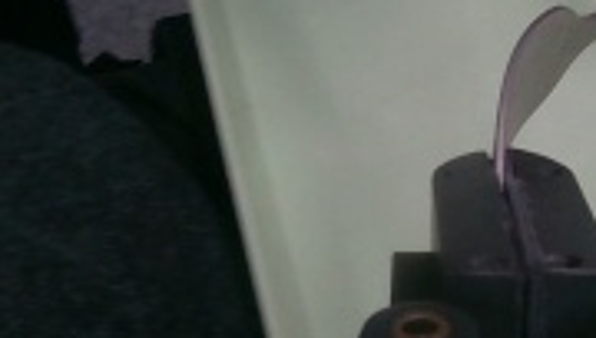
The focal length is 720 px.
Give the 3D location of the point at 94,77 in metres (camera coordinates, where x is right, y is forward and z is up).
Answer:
(-0.091, 0.352, 0.042)

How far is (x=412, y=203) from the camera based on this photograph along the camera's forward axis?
0.711ft

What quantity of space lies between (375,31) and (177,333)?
0.396 ft

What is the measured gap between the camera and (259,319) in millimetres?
235

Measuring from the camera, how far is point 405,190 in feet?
0.720

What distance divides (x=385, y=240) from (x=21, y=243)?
10.2cm

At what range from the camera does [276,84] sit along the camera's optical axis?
0.253m

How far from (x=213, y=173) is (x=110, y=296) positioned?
0.307ft

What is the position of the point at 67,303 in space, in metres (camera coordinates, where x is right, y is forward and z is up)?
(-0.061, 0.209, -0.036)

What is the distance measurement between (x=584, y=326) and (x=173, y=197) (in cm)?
20.9

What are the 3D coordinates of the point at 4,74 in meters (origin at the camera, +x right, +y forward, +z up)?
(-0.109, 0.297, 0.036)

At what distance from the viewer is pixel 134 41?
4.138 ft

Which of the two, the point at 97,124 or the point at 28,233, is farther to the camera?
the point at 97,124

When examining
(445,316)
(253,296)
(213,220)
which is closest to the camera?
(445,316)

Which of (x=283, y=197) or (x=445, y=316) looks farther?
(x=283, y=197)

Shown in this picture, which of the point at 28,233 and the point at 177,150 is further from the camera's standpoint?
the point at 177,150

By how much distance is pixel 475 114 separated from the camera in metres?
0.227

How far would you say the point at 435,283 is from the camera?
0.278ft

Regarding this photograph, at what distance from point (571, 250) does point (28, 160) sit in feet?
0.713

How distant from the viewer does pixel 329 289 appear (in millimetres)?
209

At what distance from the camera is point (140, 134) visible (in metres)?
0.295

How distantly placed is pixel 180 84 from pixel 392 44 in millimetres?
136

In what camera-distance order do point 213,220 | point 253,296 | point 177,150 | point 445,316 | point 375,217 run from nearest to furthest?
point 445,316 < point 375,217 < point 253,296 < point 213,220 < point 177,150
